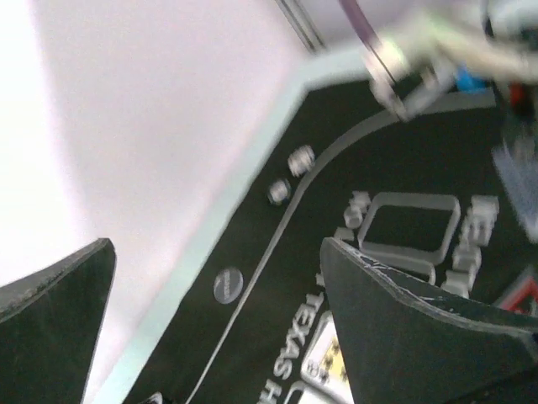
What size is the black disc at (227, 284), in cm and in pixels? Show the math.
True size ≈ 5.5 cm
Edges: (219, 302), (236, 268)
Size in pixels = √((236 - 219)² + (302 - 268)²) = 38 px
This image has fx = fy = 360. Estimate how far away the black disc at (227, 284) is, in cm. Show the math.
Depth = focal length × true size / size in pixels = 360 × 5.5 / 38 = 52.1 cm
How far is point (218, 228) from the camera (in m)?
0.632
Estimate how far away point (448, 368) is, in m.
0.066
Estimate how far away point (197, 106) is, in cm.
66.3
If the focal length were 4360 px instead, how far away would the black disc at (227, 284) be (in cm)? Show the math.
Depth = focal length × true size / size in pixels = 4360 × 5.5 / 38 = 631.1 cm
